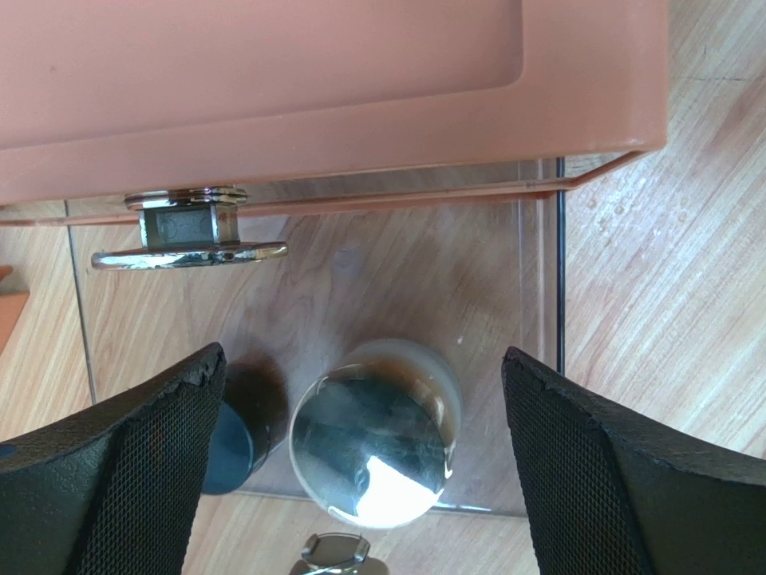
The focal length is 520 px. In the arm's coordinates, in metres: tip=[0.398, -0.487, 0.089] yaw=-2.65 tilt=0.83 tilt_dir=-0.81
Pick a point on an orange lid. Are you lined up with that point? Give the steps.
Orange lid: pixel (207, 84)
Spot straight below the gripper: (410, 325)
Error right in the picture: about 0.001 m
Error up in the picture: about 0.053 m
Picture right, in the arm's axes = (cos(yaw), sin(yaw)) = (cos(-2.65), sin(-2.65)) = (-0.882, -0.472)
Picture up, in the arm's axes = (-sin(yaw), cos(yaw)) = (0.472, -0.882)
Move = error right * picture right + error up * picture up = 0.001 * (-0.882, -0.472) + 0.053 * (0.472, -0.882) = (0.024, -0.047) m
Goal = tip + move = (0.398, -0.487) + (0.024, -0.047) = (0.422, -0.534) m
Length of the move = sqrt(0.024^2 + (-0.047)^2) = 0.053 m
Lined up (within 0.02 m)? 0.053 >= 0.02, so no
